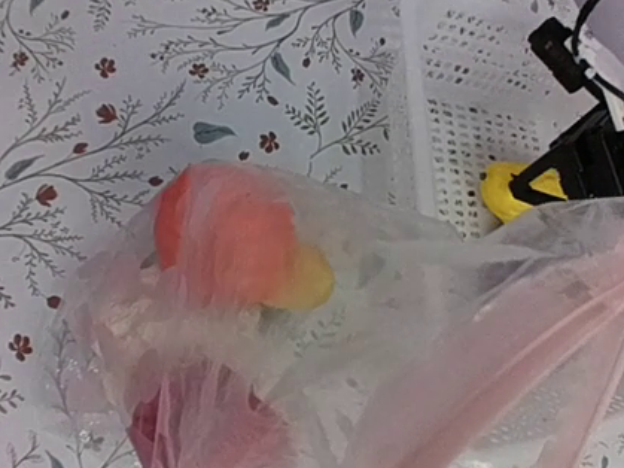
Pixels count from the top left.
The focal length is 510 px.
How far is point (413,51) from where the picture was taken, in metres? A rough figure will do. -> 0.32 m
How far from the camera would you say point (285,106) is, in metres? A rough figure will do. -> 0.40 m
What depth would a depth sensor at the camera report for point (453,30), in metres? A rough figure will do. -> 0.38 m
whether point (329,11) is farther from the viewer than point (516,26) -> yes
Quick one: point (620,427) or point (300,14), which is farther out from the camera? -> point (300,14)
